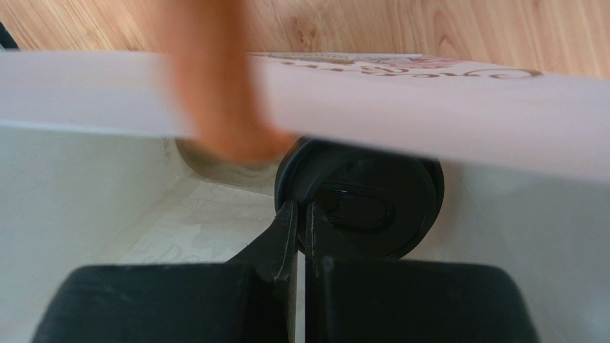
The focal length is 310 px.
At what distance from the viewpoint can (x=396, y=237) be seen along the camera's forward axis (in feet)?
0.506

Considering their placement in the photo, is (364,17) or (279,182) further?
(364,17)

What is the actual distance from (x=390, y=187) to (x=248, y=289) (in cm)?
11.9

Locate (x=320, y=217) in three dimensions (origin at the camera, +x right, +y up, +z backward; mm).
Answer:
(7, -17, -112)

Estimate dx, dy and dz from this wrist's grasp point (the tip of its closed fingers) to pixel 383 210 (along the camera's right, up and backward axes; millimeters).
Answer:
(41, -3, -1)

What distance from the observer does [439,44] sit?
0.838 feet

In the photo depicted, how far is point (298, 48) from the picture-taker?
276 millimetres

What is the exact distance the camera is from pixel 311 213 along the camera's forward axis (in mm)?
118

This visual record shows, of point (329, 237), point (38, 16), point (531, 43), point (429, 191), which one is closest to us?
point (329, 237)

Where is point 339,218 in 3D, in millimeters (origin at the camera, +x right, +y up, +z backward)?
(19, -24, -153)

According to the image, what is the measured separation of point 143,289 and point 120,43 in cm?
34.4

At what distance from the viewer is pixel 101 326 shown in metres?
0.030

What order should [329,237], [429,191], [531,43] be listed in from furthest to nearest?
[531,43] > [429,191] > [329,237]

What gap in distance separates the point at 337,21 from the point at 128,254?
25.6 centimetres

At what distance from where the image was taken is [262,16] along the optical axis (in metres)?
0.271

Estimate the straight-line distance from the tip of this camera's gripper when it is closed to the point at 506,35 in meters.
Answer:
0.230

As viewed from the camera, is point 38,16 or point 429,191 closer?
point 429,191

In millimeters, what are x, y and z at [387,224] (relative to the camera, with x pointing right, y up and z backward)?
(43, -27, -153)

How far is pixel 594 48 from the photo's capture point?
23.9 centimetres

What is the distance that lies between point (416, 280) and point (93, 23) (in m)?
0.377

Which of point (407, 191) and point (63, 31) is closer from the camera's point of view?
point (407, 191)

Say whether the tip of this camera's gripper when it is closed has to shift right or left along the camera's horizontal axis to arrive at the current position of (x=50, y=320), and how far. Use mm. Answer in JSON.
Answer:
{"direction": "left", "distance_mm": 25}

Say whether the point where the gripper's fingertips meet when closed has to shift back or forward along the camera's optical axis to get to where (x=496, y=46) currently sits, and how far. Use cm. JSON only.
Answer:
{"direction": "forward", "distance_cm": 10.0}

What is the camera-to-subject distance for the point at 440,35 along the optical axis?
0.253m

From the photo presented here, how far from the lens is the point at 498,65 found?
0.828 ft

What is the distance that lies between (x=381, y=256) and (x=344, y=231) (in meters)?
0.024
